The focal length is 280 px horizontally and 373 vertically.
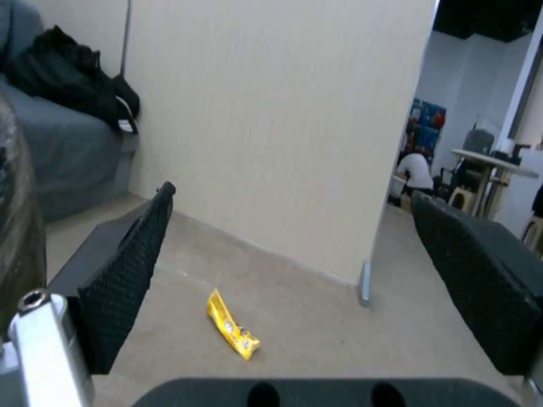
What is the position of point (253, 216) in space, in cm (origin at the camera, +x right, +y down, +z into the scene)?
(-9.6, 4.2, 133.8)

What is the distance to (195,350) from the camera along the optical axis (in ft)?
2.313

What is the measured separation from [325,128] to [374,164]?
24.5 cm

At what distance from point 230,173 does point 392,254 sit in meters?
1.236

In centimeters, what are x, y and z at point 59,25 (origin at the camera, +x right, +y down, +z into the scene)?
(-103.6, -65.4, 133.8)

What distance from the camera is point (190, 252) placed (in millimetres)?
1112

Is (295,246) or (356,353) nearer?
(356,353)

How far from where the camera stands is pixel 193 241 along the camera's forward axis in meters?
1.205

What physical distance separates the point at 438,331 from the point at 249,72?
1.170m

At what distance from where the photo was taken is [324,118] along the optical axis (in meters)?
1.229

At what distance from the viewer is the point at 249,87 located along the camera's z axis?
1.256 m

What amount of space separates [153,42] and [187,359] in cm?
110.2

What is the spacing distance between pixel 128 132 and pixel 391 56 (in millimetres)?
1156

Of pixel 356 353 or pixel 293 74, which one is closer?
pixel 356 353

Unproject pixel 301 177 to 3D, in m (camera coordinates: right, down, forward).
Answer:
(0.125, -0.095, 1.280)

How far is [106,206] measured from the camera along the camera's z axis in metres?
1.225

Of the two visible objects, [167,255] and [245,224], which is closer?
[167,255]

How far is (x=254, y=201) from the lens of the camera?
1.327 m

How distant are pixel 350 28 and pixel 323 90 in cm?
21.5

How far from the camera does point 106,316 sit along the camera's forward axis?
70 mm

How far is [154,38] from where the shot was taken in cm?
128.3
